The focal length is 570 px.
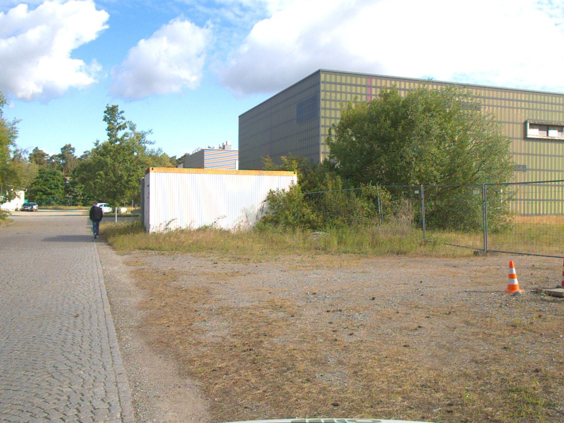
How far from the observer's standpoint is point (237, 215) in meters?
23.4

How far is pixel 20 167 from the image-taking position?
44960 millimetres

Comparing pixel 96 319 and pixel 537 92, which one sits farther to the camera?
pixel 537 92

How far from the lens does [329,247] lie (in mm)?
18336

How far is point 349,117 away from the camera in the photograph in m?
29.2

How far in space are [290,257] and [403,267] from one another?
149 inches

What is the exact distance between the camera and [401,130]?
24916mm

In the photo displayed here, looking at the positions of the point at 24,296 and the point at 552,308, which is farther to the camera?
the point at 24,296

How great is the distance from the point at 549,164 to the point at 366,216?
2960 centimetres

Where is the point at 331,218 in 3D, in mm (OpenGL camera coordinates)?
(1976, -279, -22825)

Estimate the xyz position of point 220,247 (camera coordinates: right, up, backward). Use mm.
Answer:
(-2027, -1135, -18835)

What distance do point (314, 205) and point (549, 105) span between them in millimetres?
31263

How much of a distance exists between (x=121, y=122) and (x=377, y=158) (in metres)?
59.1

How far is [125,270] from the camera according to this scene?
42.9ft

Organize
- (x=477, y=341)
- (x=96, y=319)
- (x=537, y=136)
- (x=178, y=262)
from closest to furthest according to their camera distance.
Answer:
(x=477, y=341) → (x=96, y=319) → (x=178, y=262) → (x=537, y=136)

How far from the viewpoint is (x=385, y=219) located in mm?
24282

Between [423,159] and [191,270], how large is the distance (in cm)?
1421

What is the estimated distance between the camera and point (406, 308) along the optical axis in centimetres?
829

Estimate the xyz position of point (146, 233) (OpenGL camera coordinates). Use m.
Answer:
(-4.97, -0.77, -21.08)

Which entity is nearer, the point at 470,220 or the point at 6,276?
the point at 6,276

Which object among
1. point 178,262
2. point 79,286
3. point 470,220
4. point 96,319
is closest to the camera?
point 96,319

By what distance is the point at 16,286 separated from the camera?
10.8 m

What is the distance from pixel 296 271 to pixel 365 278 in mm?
1884
